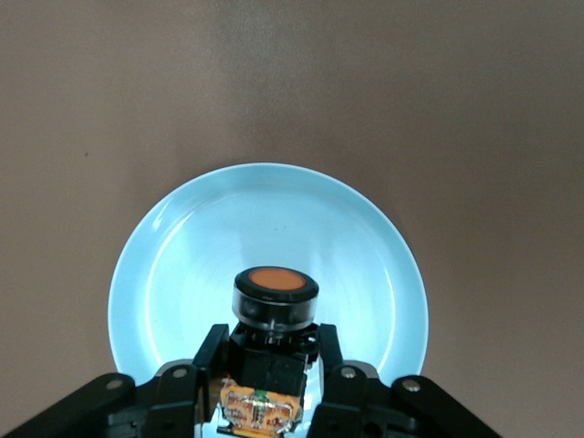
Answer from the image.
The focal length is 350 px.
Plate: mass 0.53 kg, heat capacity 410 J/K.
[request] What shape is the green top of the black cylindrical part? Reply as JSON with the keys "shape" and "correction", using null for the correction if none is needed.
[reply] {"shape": "round", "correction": "The top is orange, not green."}
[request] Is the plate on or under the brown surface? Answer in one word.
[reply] On
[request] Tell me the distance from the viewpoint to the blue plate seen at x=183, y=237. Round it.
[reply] ~8 in
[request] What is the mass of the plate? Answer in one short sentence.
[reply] The plate has a mass of 0.53 kg.
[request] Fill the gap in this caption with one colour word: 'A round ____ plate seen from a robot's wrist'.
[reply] Blue
